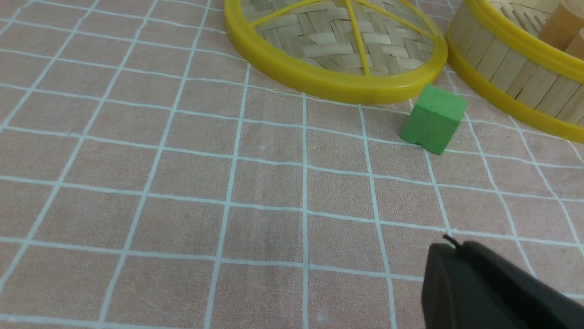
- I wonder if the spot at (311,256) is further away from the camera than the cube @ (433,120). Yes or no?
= No.
